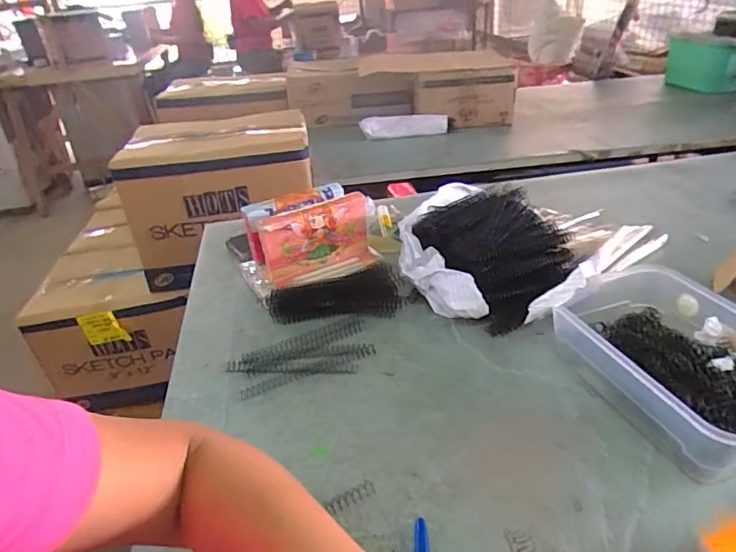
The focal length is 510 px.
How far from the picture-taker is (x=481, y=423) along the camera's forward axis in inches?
19.76

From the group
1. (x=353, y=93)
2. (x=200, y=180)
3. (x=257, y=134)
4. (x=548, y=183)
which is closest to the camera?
(x=548, y=183)

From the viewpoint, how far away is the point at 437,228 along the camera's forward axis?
25.45 inches

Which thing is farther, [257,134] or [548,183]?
[257,134]

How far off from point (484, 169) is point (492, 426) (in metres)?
1.180

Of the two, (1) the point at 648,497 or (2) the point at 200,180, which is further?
(2) the point at 200,180

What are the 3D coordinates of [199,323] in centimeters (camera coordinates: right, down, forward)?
(-22.8, 6.5, 69.0)

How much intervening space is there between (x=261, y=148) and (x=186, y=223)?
28.8 cm

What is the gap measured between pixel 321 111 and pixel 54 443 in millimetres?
1968

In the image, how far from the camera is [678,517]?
0.396 m

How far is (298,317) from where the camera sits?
678mm

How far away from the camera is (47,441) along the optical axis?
0.838 ft

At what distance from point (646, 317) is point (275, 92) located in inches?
70.42

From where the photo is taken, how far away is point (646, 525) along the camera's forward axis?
0.395m

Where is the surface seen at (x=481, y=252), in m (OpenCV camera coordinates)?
(0.135, -0.028, 0.605)

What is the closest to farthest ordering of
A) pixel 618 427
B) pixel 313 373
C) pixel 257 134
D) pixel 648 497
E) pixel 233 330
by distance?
pixel 648 497 < pixel 618 427 < pixel 313 373 < pixel 233 330 < pixel 257 134

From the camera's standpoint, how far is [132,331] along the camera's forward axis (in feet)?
4.975

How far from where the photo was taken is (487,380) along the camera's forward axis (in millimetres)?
553

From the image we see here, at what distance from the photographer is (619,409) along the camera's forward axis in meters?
0.496

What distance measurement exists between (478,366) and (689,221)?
530 millimetres

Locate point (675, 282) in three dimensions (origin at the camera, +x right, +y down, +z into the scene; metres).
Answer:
(0.348, 0.007, 0.576)

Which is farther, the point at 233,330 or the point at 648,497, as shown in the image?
the point at 233,330

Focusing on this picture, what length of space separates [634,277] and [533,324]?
0.424 ft
